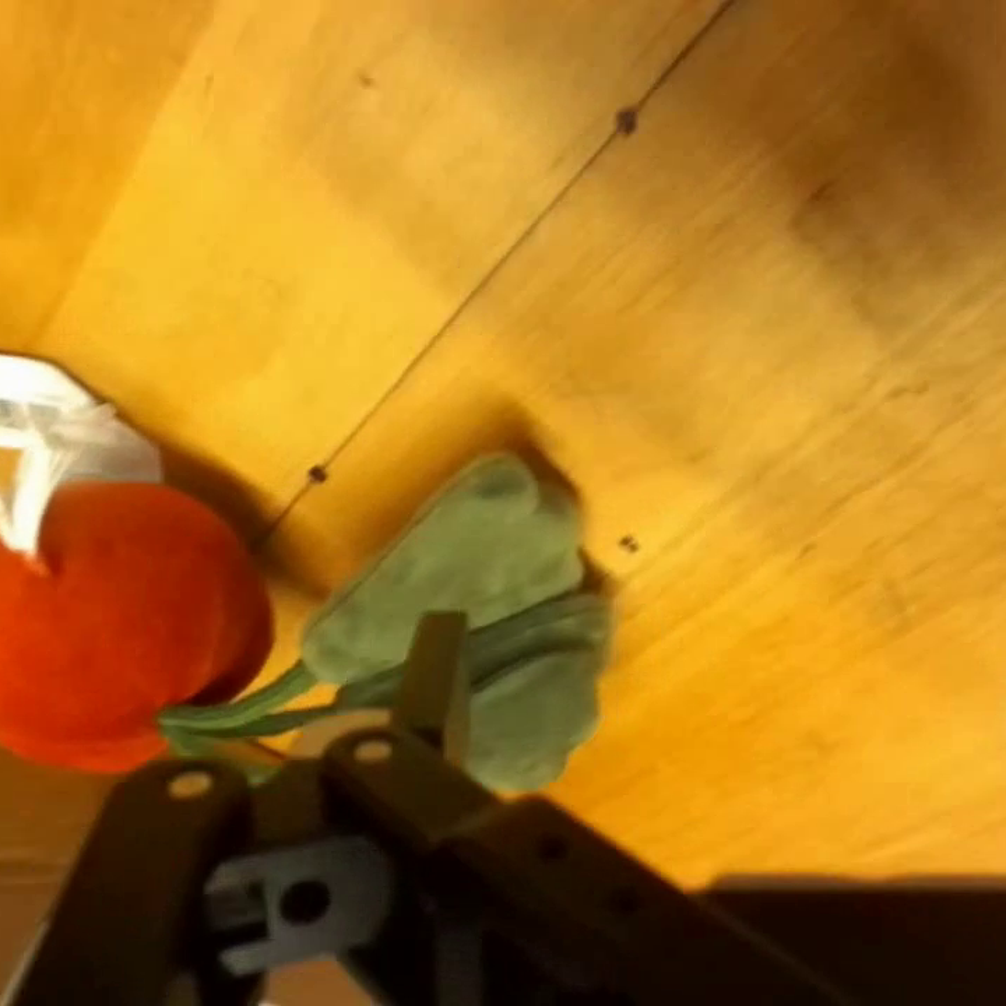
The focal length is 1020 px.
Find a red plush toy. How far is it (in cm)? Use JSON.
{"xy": [111, 626], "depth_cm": 24.5}
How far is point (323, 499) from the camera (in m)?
0.29
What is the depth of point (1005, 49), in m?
0.19
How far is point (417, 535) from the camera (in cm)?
24.8
